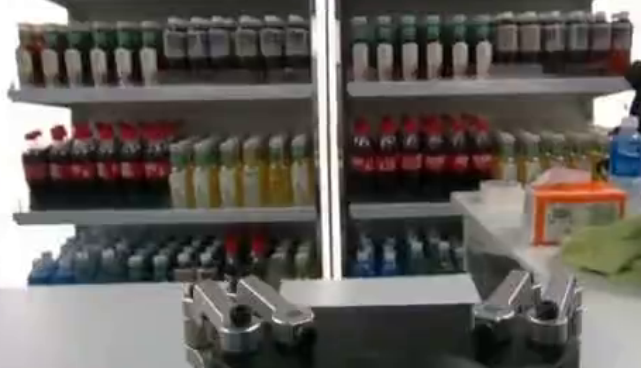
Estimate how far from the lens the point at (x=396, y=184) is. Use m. Roughly 1.398 meters from the viewpoint.
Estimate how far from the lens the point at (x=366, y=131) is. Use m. Roughly 1.397 meters from the viewpoint.
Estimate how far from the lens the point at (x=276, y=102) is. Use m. Roughly 1.729 meters from the viewpoint.
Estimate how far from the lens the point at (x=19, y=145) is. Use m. Roughly 2.127 meters from the viewpoint.
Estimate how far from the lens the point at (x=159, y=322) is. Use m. Roughly 0.550 meters from the viewpoint.
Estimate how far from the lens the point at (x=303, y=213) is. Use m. Roughly 1.388 meters from the viewpoint.
